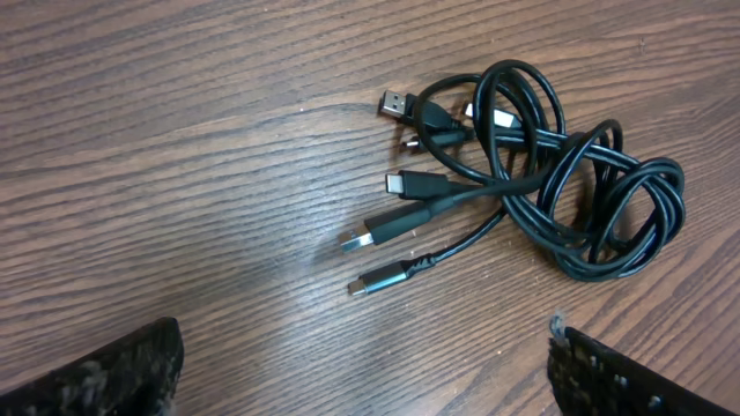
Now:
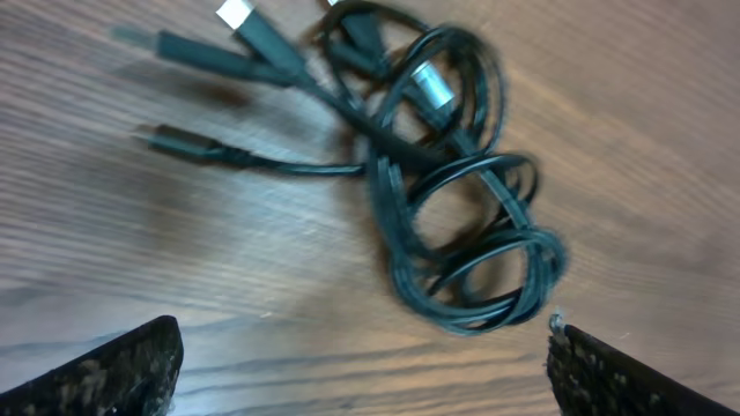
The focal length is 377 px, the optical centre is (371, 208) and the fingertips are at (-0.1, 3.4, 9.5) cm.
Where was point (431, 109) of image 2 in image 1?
[508, 134]
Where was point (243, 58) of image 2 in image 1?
[421, 205]
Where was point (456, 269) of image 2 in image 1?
[602, 236]
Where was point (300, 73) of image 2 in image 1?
[457, 190]
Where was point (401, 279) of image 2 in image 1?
[569, 266]
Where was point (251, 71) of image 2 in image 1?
[433, 210]
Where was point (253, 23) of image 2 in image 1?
[414, 183]
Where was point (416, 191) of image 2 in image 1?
[547, 201]
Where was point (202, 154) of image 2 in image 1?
[405, 276]
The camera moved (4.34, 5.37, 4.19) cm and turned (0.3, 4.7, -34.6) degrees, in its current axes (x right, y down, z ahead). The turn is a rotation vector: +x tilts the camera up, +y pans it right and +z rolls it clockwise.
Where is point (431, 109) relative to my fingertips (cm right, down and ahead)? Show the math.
Same point in image 1: (508, 134)
Lens distortion: small
With the camera's turn undone = (508, 134) rotated by (-0.3, -4.7, 34.6) degrees = (492, 217)
Disparity in y = 217 − 109 = 108 px
Pixels from centre = 217 − 208 = 9 px
Depth = (focal length × move down − pixels from centre × move ahead) / disparity = (377 × 5.37 − 9 × 4.19) / 108 = (2024.49 − 37.71) / 108 = 1986.78 / 108 = 18.4 cm
Right of the camera = (x − centre x) × depth / focal length = (431 − 371) × 18.4 / 377 = 2.9 cm
Down from the camera = (y − centre y) × depth / focal length = (109 − 208) × 18.4 / 377 = -4.8 cm
Offset = (right, down, depth) − fingertips = (2.9, -4.8, 18.4) − (-0.1, 3.4, 9.5) = (3.0, -8.2, 8.9) cm
Would closing now pinch that exact spot? no
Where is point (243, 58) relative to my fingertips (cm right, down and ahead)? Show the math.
Same point in image 1: (421, 205)
Lens distortion: small
With the camera's turn undone = (421, 205) rotated by (-0.3, -4.7, 34.6) degrees = (384, 227)
Disparity in y = 227 − 58 = 169 px
Pixels from centre = 227 − 208 = 19 px
Depth = (focal length × move down − pixels from centre × move ahead) / disparity = (377 × 5.37 − 19 × 4.19) / 169 = (2024.49 − 79.61) / 169 = 1944.88 / 169 = 11.5 cm
Right of the camera = (x − centre x) × depth / focal length = (243 − 371) × 11.5 / 377 = -3.9 cm
Down from the camera = (y − centre y) × depth / focal length = (58 − 208) × 11.5 / 377 = -4.6 cm
Offset = (right, down, depth) − fingertips = (-3.9, -4.6, 11.5) − (-0.1, 3.4, 9.5) = (-3.8, -8.0, 2.0) cm
Would closing now pinch that exact spot? no
